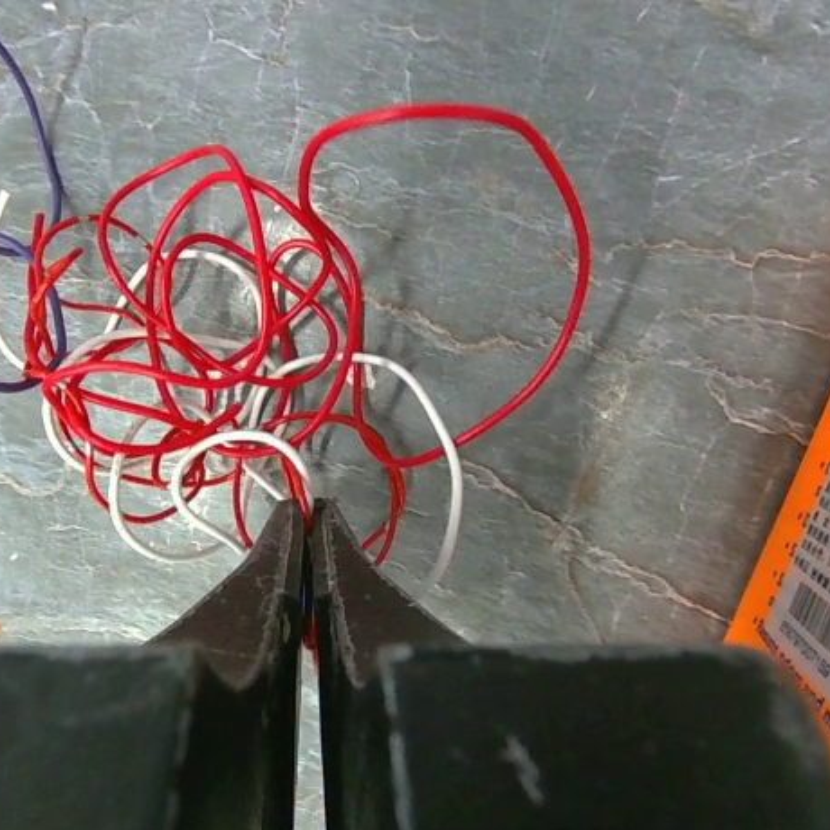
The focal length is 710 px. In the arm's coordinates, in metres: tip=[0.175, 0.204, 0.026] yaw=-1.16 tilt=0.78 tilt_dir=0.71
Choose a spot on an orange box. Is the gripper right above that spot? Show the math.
Orange box: pixel (818, 605)
Going straight down, the gripper lands at: (325, 502)
Gap right in the picture ≈ 0.089 m
Gap up in the picture ≈ -0.003 m
Picture right, in the arm's axes = (cos(yaw), sin(yaw)) = (cos(-1.16), sin(-1.16)) = (0.399, -0.917)
Picture up, in the arm's axes = (-sin(yaw), cos(yaw)) = (0.917, 0.399)
Move = gap right · picture right + gap up · picture up = 0.089 · (0.399, -0.917) + (-0.003) · (0.917, 0.399) = (0.033, -0.083) m
Target = tip + move = (0.175, 0.204) + (0.033, -0.083) = (0.208, 0.121) m
Distance to move = √(0.033² + (-0.083)²) = 0.089 m
Lined up (within 0.02 m)? 0.089 ≥ 0.02, so no
